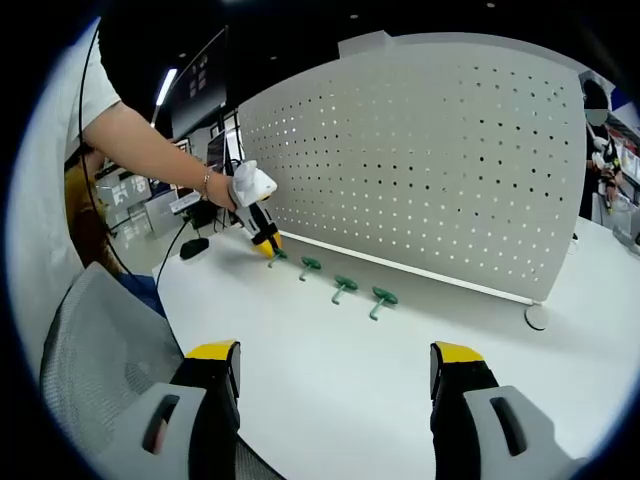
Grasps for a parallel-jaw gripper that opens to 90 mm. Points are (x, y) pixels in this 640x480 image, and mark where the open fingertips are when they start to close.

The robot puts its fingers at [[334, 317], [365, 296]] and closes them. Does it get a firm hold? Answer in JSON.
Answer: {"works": false, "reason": "misses"}

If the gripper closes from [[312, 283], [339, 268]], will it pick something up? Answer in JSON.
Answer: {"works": false, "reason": "misses"}

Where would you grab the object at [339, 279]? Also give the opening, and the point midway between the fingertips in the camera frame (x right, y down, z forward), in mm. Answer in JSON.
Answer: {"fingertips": [[330, 295], [356, 277]], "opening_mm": 60, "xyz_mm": [21, 66, 341]}

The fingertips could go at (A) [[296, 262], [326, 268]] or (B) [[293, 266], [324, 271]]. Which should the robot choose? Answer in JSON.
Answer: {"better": "A", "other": "slips"}

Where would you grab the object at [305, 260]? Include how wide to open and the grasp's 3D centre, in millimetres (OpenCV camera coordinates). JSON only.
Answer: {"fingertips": [[302, 273], [318, 258]], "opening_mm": 55, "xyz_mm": [-40, 37, 406]}

